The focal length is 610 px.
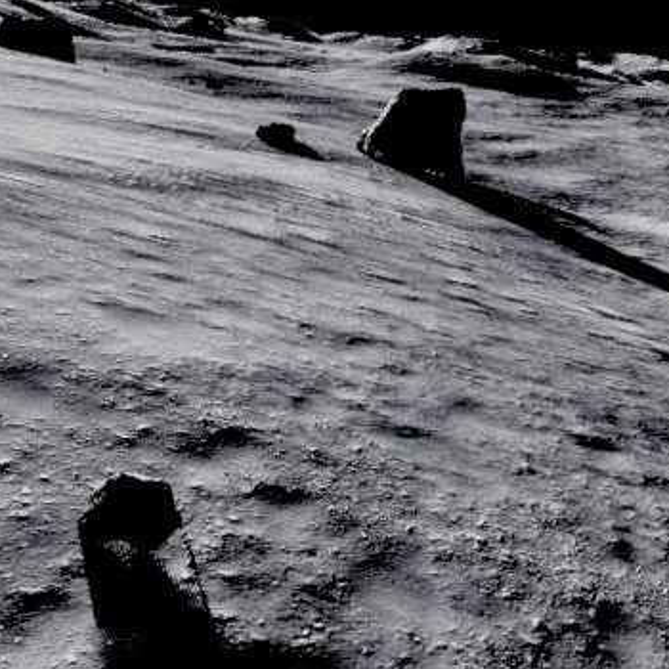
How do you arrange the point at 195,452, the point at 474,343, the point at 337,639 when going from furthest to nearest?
the point at 474,343, the point at 195,452, the point at 337,639

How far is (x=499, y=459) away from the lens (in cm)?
773

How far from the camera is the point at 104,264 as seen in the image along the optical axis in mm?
10231

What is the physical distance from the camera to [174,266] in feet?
36.6

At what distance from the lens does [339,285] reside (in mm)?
13091

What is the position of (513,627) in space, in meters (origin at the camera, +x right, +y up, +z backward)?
(1.55, -2.54, -4.99)

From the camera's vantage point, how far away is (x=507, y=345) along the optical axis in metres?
12.6

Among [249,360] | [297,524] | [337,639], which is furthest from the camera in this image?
[249,360]

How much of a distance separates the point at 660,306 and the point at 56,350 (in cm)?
2399

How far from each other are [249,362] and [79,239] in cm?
476

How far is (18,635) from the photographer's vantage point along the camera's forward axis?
3.63 metres

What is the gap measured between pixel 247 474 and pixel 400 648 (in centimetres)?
225

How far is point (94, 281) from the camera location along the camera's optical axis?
9.41 meters

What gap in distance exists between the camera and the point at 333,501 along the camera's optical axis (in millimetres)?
5902

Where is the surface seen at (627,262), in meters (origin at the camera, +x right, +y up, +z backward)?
(16.30, 3.87, -33.81)

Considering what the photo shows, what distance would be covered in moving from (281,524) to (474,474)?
2.82m

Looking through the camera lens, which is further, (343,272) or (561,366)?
(343,272)

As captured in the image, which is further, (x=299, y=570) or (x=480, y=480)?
(x=480, y=480)

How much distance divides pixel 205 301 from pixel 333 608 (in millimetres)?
6320

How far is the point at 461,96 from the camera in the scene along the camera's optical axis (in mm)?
46944

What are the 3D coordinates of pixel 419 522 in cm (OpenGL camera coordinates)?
(86, -191, -598)

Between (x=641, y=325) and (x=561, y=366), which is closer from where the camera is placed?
(x=561, y=366)

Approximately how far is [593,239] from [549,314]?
79.9 feet
